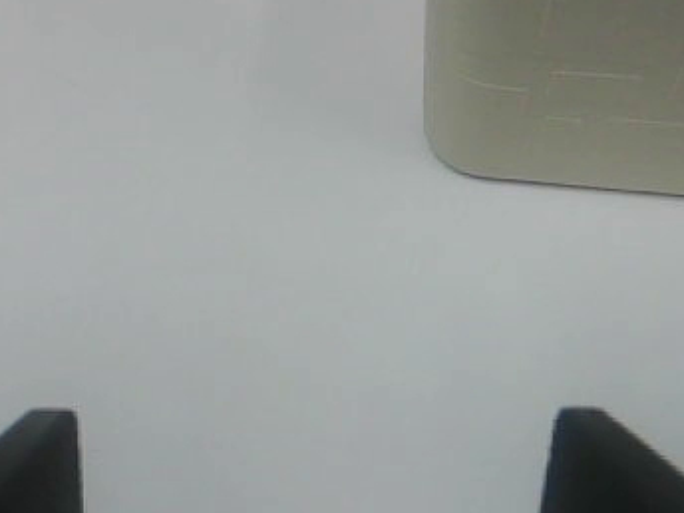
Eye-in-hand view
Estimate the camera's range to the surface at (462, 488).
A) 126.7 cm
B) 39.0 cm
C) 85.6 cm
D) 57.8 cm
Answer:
B
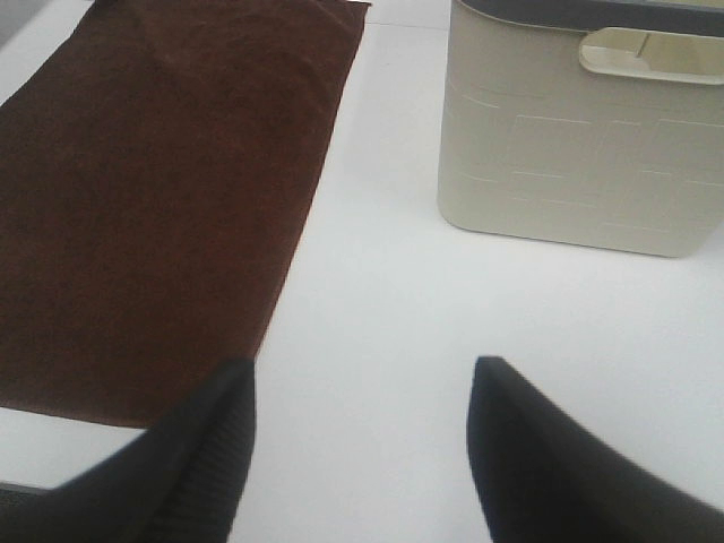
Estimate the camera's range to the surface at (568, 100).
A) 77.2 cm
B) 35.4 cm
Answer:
B
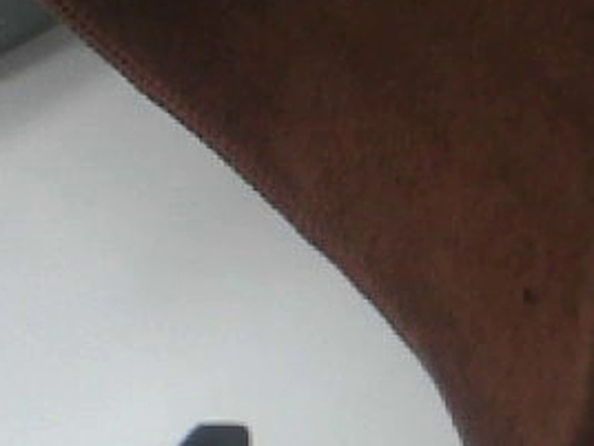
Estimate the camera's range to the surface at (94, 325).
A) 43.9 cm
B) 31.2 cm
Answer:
B
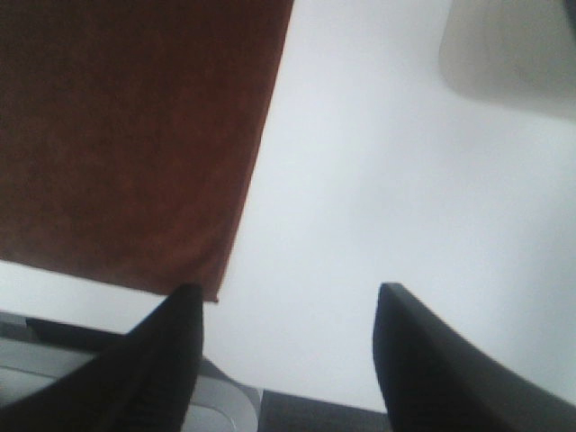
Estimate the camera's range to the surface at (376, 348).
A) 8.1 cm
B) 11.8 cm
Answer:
B
